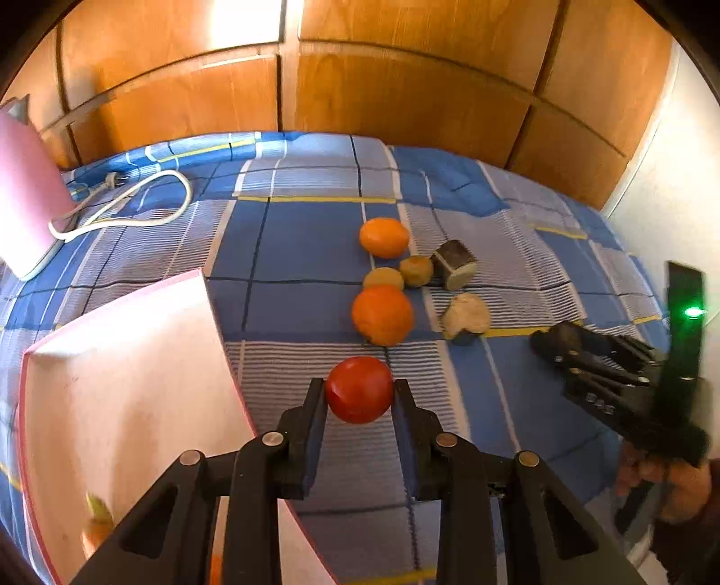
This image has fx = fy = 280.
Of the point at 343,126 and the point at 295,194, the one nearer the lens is the point at 295,194.
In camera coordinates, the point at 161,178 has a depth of 26.2 centimetres.
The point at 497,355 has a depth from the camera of 18.8 centimetres.
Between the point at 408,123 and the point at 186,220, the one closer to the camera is the point at 186,220.
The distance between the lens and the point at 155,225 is 21.4 centimetres.
